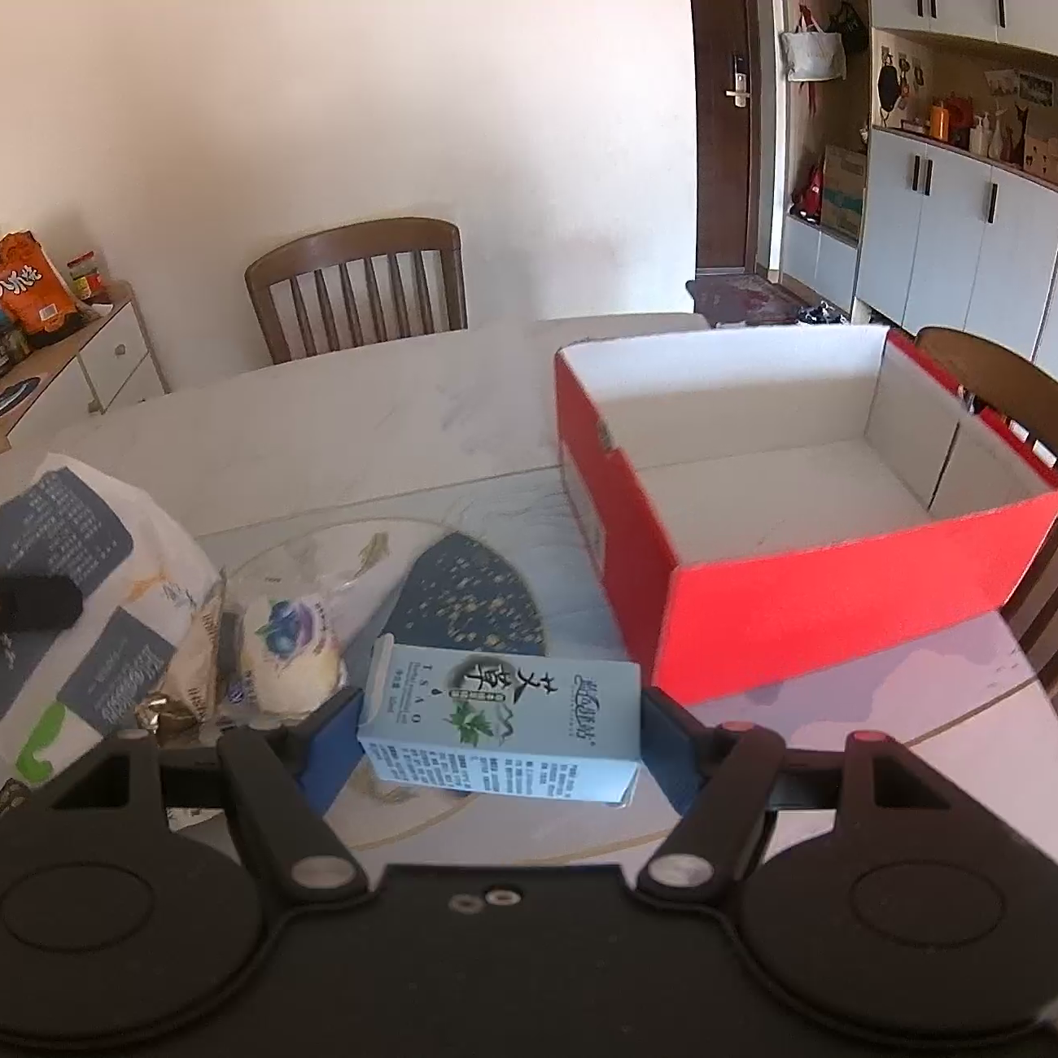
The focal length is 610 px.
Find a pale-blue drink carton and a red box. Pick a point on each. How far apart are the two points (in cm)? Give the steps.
Pale-blue drink carton: pixel (506, 721), depth ~ 13.1 cm
Red box: pixel (803, 522), depth ~ 39.8 cm
Difference in the image plane ~ 22.3 cm
Depth difference = 39.8 - 13.1 = 26.7 cm
Total distance = sqrt(difference in the image plane**2 + depth difference**2) = sqrt(22.3**2 + 26.7**2) = 34.8 cm
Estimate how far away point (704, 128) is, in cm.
234.8
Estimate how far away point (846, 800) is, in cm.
6.3
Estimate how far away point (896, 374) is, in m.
0.394
